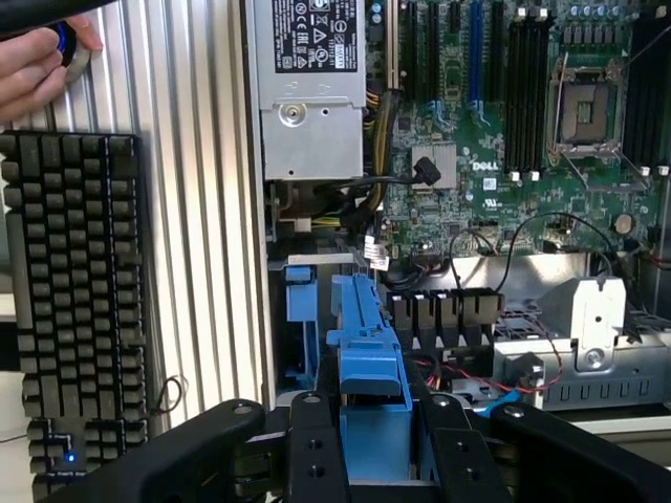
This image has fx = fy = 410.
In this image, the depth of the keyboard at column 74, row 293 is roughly 40.4 cm.
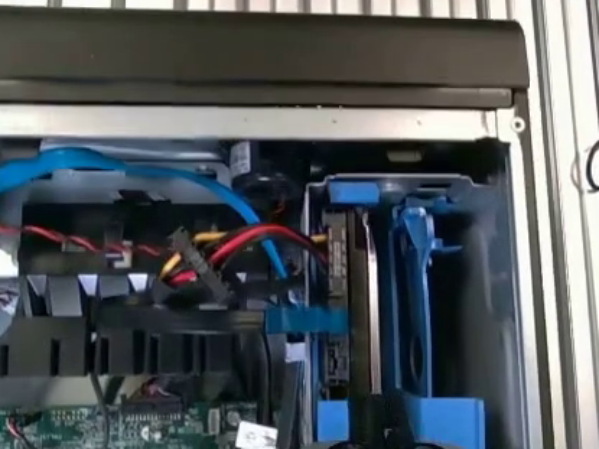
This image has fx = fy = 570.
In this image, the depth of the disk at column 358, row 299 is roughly 19.4 cm.
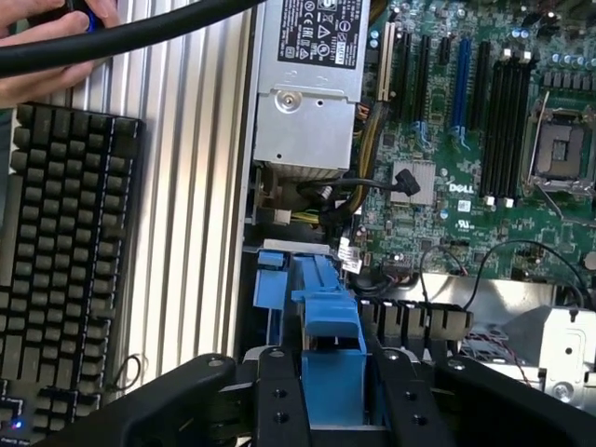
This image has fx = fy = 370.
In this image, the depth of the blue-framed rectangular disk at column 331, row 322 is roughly 11.7 cm.
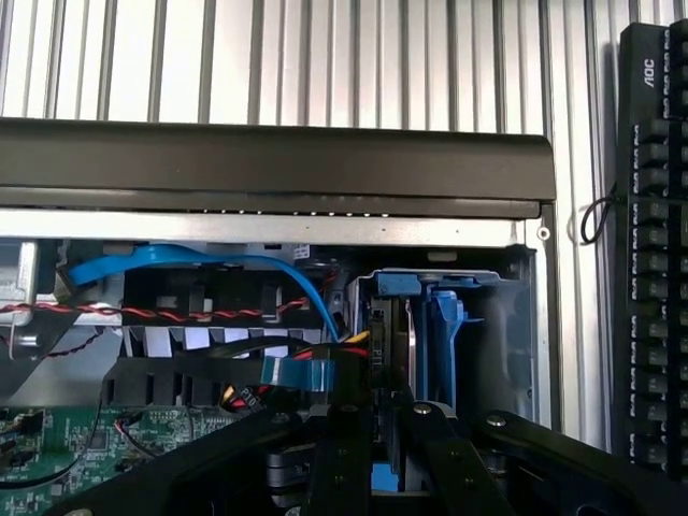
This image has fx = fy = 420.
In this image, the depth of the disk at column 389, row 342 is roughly 17.6 cm.
